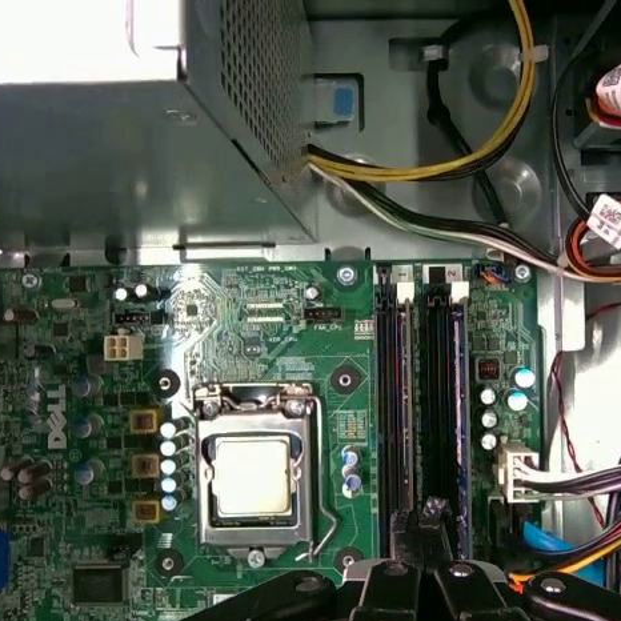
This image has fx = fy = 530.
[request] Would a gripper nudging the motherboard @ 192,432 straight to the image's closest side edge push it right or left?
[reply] left
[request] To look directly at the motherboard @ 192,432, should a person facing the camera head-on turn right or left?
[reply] right
